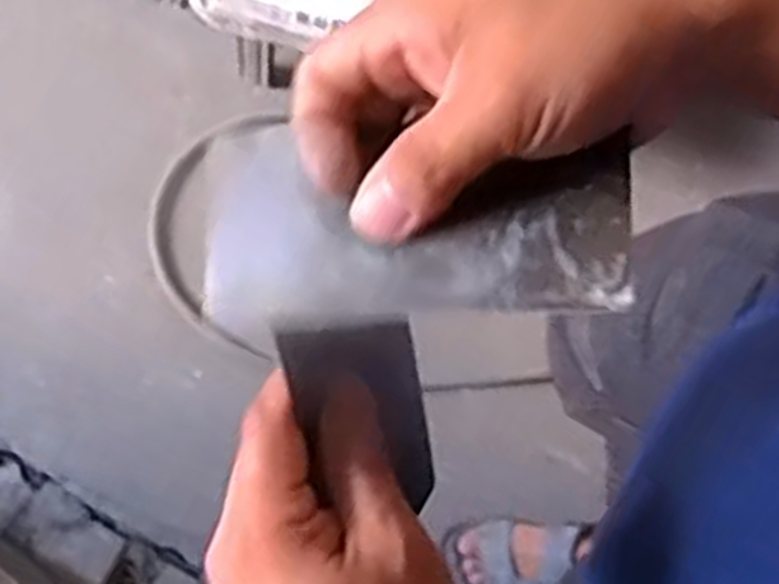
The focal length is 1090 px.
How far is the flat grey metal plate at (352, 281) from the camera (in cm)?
33.0
